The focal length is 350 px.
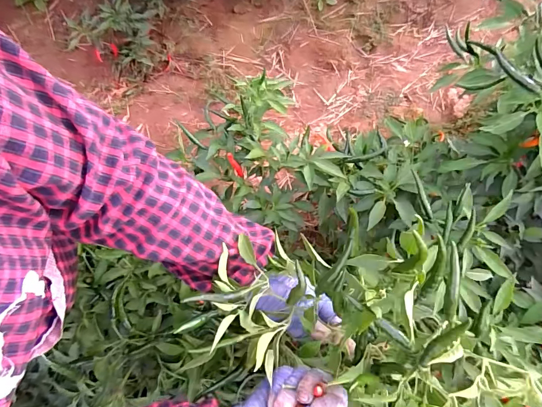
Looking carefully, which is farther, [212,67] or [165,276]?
[212,67]

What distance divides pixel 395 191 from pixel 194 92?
893 mm

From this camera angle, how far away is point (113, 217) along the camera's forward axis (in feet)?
1.075

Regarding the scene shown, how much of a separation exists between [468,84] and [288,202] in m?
0.324

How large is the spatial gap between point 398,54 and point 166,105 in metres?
0.869

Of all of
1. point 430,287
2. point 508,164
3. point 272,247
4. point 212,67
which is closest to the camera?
point 430,287

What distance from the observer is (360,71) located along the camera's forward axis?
1291mm

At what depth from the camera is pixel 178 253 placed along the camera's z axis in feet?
1.197

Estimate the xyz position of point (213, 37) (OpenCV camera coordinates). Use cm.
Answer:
(-20.8, -60.4, 126.6)

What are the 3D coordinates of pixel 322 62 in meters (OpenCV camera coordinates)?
(0.191, -0.518, 1.285)

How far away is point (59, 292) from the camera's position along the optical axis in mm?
374

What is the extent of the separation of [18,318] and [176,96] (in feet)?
3.517

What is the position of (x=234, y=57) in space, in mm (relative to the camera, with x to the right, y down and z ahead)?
(-133, -532, 1275)

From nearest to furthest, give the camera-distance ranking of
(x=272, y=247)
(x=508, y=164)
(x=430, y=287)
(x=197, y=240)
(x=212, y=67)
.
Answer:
(x=430, y=287)
(x=197, y=240)
(x=272, y=247)
(x=508, y=164)
(x=212, y=67)

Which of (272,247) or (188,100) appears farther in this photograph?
(188,100)

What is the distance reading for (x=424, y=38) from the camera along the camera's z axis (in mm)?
1308

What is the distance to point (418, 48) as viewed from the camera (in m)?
1.309

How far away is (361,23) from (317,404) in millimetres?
1356

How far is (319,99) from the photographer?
1.250 metres

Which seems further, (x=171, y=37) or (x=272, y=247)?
(x=171, y=37)

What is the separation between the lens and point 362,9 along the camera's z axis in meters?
1.318

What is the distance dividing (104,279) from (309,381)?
350mm

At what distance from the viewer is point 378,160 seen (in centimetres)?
57.7
